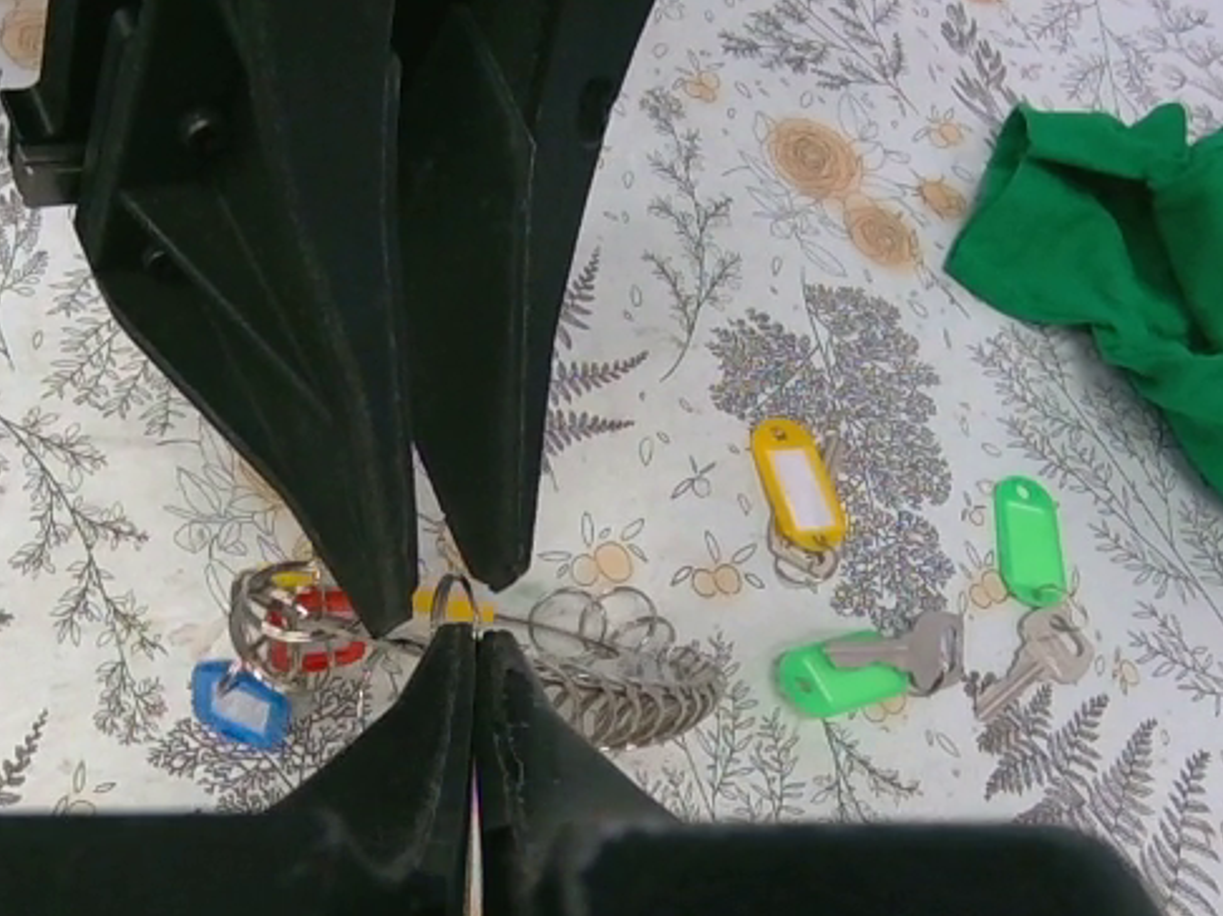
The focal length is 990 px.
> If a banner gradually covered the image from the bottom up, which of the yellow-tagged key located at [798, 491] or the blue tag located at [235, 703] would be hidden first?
the blue tag
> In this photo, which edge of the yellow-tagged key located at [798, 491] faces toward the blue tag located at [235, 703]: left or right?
left
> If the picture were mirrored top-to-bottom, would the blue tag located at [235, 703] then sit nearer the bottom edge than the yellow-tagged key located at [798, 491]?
no
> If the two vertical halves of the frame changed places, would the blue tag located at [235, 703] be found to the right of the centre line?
yes
